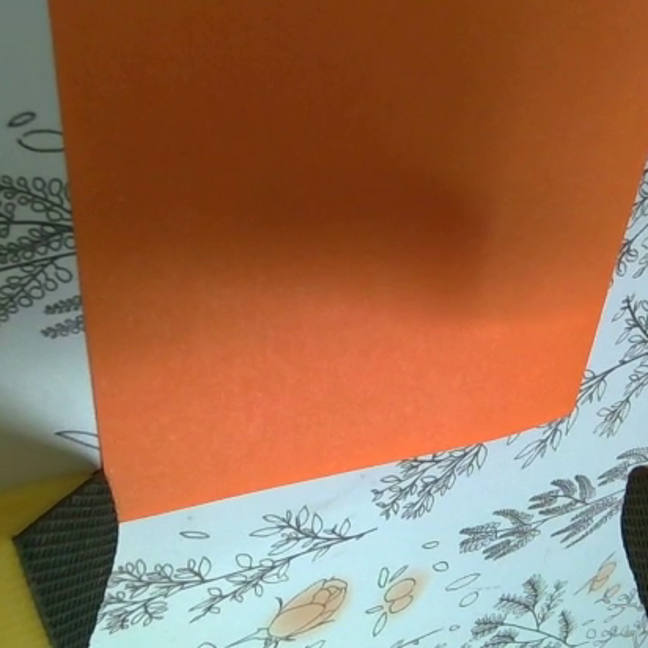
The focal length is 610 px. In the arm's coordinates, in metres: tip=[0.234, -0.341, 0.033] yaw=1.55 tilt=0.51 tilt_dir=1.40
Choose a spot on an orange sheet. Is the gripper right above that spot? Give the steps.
Orange sheet: at (360, 114)
Where the gripper would land: (316, 424)
Gap right in the image ≈ 0.009 m
Gap up in the image ≈ 0.053 m
Image right, in the arm's axes = (cos(yaw), sin(yaw)) = (cos(1.55), sin(1.55)) = (0.021, 1.000)
Image up, in the arm's axes = (-sin(yaw), cos(yaw)) = (-1.000, 0.021)
Move = gap right × image right + gap up × image up = 0.009 × (0.021, 1.000) + 0.053 × (-1.000, 0.021) = (-0.053, 0.010) m
Target = tip + move = (0.234, -0.341) + (-0.053, 0.010) = (0.181, -0.331) m
Length of the move = √((-0.053)² + 0.010²) = 0.054 m
Lined up (within 0.02 m)? 0.054 ≥ 0.02, so no
